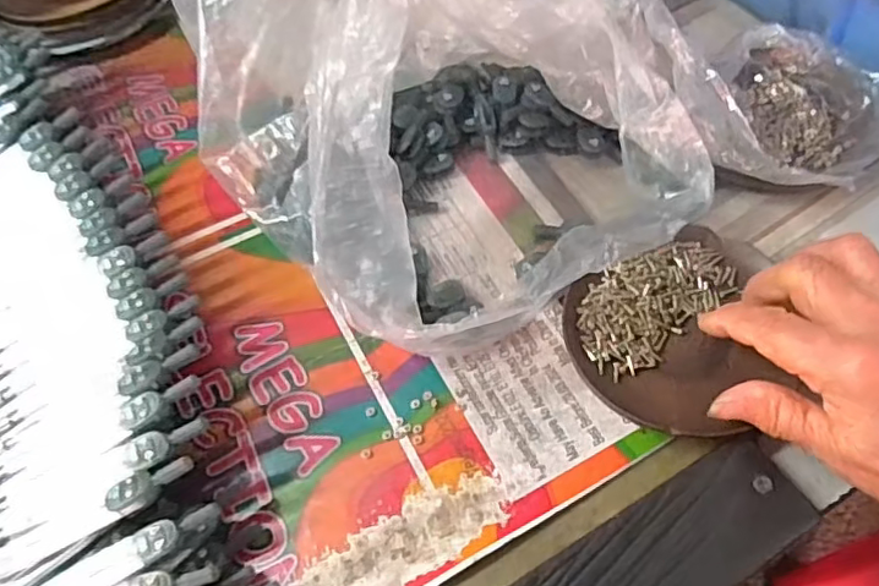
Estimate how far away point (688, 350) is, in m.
0.326
